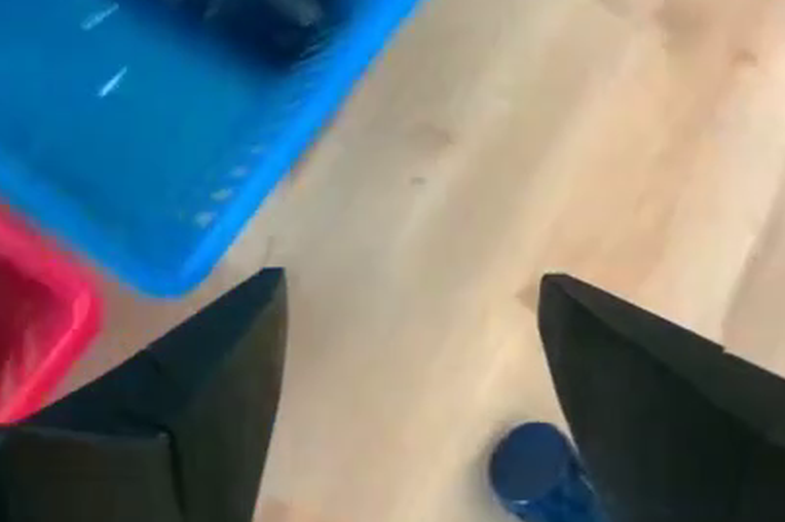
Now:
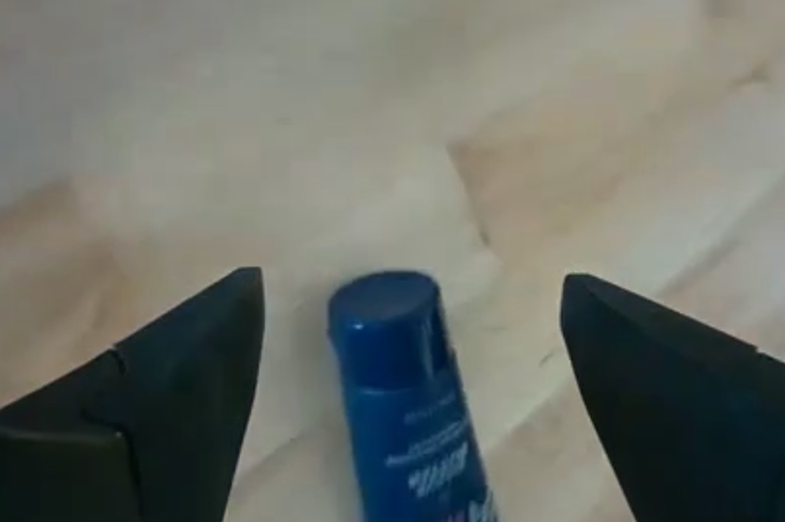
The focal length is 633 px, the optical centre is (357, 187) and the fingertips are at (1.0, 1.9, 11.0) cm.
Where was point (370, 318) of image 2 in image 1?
[530, 497]
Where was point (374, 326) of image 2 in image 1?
[533, 502]
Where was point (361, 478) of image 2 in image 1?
out of view
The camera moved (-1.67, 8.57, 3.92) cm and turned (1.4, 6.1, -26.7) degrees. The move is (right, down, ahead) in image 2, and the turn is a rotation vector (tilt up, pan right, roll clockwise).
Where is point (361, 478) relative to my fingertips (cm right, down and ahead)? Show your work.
Same point in image 1: out of view, so can't triangulate
Estimated depth ≈ 16.1 cm
Right of the camera = (x − centre x) × depth ÷ focal length = (361 − 357) × 16.1 ÷ 633 = 0.1 cm
Down from the camera = (y − centre y) × depth ÷ focal length = (478 − 187) × 16.1 ÷ 633 = 7.4 cm
From the fingertips = (right, down, depth) − fingertips = (0.1, 7.4, 16.1) − (1.0, 1.9, 11.0) = (-0.9, 5.5, 5.1) cm
Between the fingers? no
